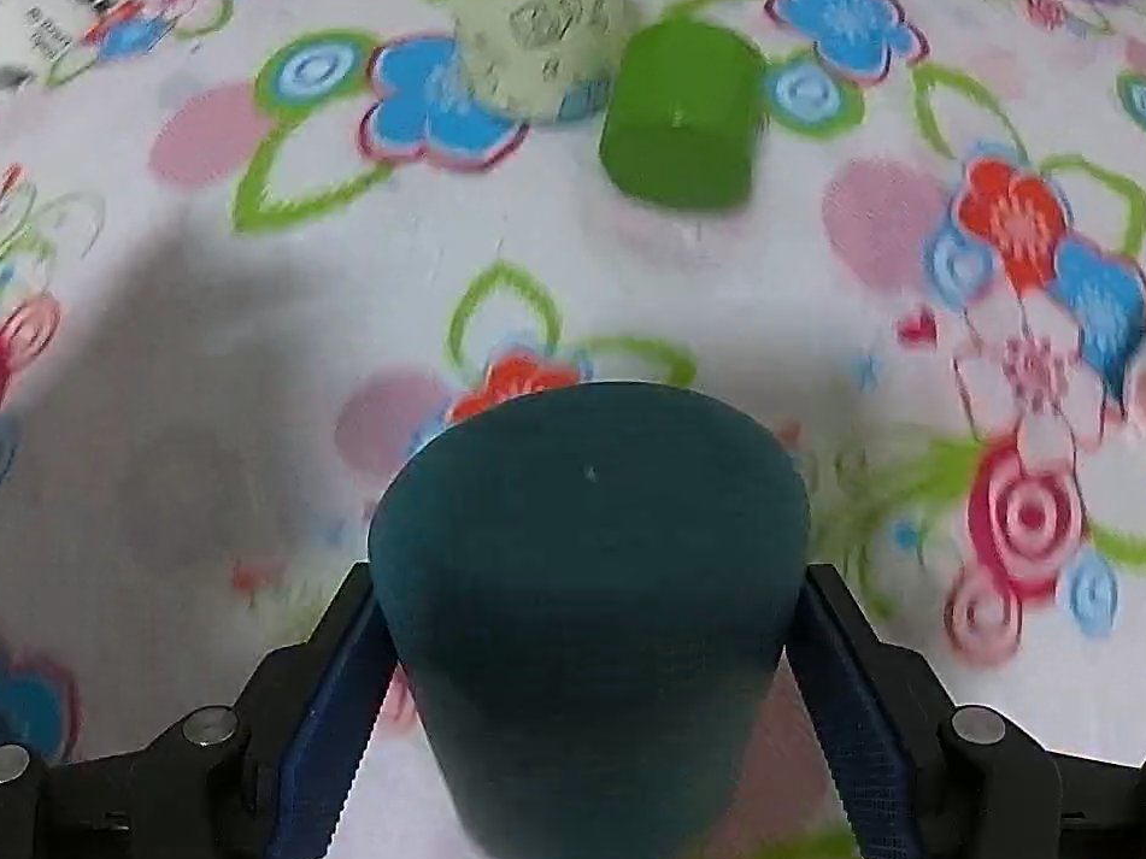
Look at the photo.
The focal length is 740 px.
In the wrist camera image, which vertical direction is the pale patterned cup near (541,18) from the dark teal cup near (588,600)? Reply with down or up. Up.
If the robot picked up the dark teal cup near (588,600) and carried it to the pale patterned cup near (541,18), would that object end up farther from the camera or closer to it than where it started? Farther.
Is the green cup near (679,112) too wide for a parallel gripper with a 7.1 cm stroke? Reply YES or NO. NO.
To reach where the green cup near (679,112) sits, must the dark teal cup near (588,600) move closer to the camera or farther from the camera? Farther.
